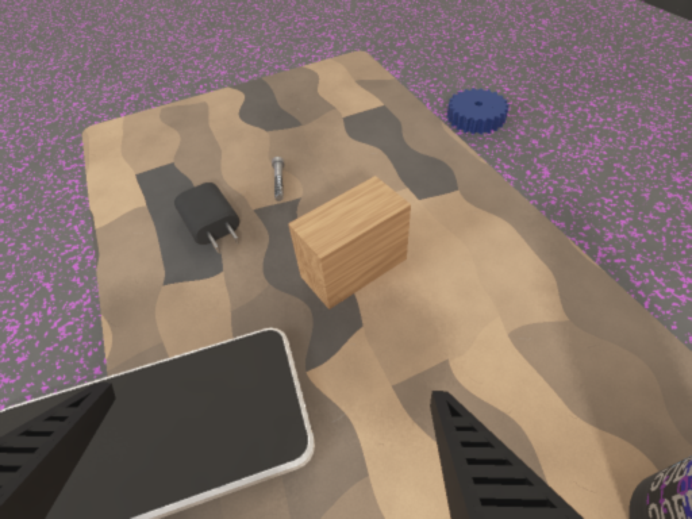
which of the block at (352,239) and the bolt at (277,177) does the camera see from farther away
the bolt
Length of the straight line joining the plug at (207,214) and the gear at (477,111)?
21.5 cm
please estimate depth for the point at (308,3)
50.9 cm
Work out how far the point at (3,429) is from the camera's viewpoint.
20.1 cm
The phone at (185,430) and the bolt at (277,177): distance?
17.4 cm
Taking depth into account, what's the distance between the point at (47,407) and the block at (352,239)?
16.7 cm
